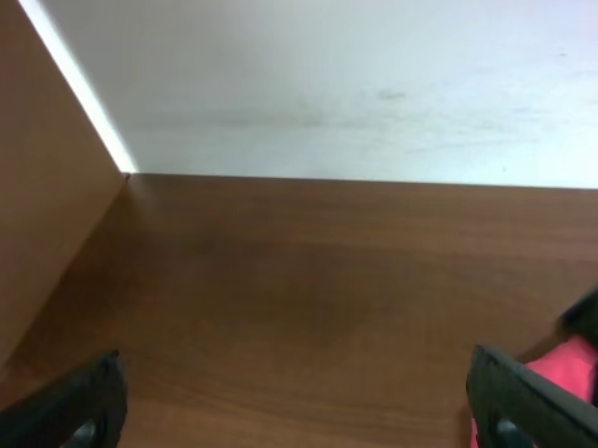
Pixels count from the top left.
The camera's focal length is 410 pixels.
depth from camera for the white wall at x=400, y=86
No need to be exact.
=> 583 millimeters
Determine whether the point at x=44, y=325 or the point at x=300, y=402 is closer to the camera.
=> the point at x=300, y=402
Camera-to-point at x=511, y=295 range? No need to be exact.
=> 541 millimeters
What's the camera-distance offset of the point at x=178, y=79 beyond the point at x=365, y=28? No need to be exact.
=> 117 millimeters
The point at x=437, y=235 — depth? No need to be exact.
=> 624 millimeters
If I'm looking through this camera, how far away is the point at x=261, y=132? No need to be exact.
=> 695 millimeters
